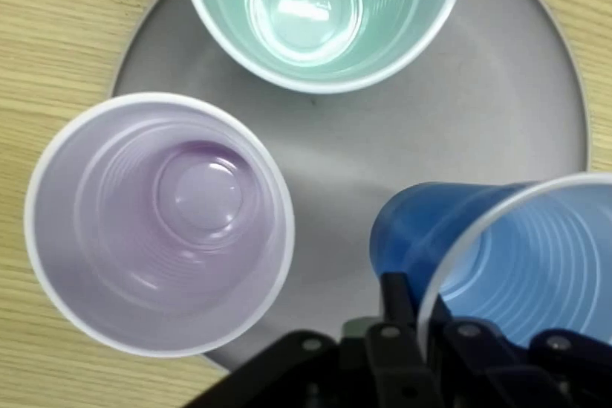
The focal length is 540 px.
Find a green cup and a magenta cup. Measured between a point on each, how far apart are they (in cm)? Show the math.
Green cup: pixel (315, 41), depth ~ 29.2 cm
Magenta cup: pixel (158, 219), depth ~ 30.1 cm
Difference in the image plane ~ 12.8 cm
Depth difference = 30.1 - 29.2 = 0.9 cm
Total distance = sqrt(difference in the image plane**2 + depth difference**2) = sqrt(12.8**2 + 0.9**2) = 12.8 cm
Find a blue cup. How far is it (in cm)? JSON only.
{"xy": [596, 264], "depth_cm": 18.9}
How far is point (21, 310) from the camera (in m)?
0.32
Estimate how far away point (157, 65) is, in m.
0.29
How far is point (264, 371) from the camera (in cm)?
11.2
